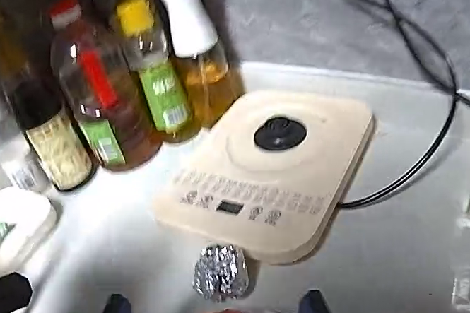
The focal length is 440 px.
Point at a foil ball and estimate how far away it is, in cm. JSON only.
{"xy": [221, 271], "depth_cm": 34.2}
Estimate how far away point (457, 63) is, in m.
0.379
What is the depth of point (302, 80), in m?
0.504
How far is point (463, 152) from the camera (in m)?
0.400
